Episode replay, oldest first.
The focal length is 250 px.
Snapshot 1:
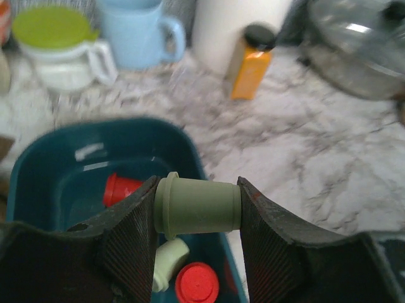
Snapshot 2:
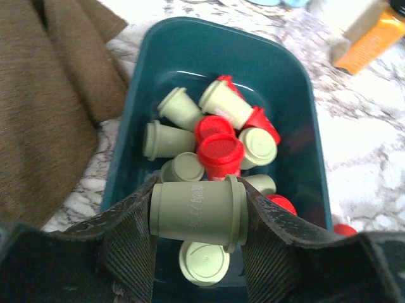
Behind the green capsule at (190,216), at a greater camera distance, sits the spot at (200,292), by 8.0 cm.
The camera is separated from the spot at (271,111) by 28.3 cm.
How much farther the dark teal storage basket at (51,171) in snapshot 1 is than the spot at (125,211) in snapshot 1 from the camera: 16.1 cm.
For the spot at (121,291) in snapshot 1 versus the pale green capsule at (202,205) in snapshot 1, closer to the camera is the spot at (121,291) in snapshot 1.
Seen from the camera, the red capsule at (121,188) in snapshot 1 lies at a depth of 24.6 cm.
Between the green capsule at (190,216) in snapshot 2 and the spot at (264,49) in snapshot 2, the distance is 20.6 cm.
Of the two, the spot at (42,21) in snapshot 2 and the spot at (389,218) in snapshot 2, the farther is the spot at (389,218) in snapshot 2.
